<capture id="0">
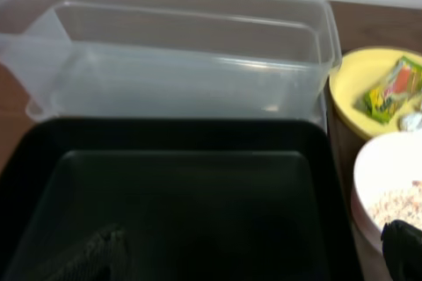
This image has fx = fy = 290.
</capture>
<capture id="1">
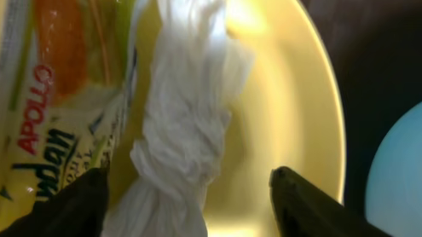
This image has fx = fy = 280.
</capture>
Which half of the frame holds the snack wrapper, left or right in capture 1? left
